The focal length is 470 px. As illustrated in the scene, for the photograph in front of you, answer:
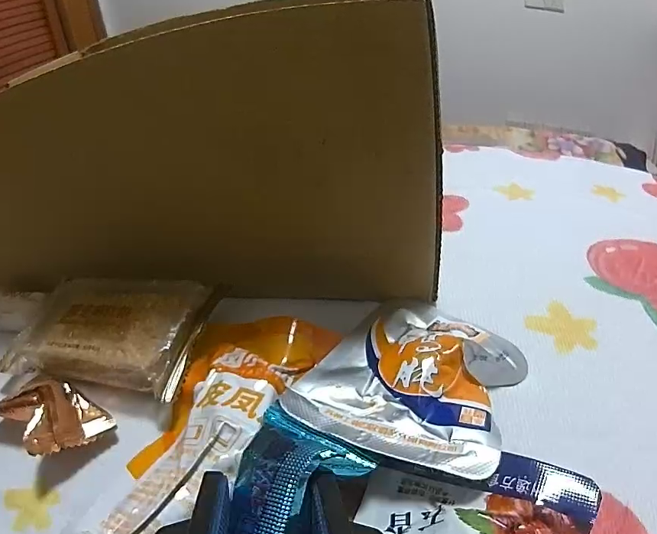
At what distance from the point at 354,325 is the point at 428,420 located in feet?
0.22

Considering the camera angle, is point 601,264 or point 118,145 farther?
point 601,264

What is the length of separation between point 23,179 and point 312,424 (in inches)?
6.85

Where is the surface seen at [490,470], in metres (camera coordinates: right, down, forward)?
(0.044, 0.051, 0.110)

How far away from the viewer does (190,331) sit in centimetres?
17.3

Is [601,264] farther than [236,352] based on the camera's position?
Yes

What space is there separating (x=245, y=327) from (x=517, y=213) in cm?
17.3

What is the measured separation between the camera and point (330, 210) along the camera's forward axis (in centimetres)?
17.7

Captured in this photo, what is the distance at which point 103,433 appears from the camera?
5.81 inches

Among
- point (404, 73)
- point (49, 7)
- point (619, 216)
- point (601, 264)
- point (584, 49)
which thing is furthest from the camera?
point (584, 49)

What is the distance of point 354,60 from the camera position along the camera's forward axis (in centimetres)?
14.0

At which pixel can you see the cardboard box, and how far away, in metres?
[202, 165], 0.172 metres

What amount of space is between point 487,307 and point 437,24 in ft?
6.25

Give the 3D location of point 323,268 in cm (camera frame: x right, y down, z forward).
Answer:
(-0.2, 0.1, 19.4)

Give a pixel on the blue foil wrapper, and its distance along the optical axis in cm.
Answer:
(273, 532), 10.0 cm

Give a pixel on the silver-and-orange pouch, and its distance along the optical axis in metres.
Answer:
(416, 395), 0.136 metres

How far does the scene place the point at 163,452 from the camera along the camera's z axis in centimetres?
14.0

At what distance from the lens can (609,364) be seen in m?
0.16

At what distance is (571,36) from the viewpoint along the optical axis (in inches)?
63.77

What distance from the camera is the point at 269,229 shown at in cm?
18.6
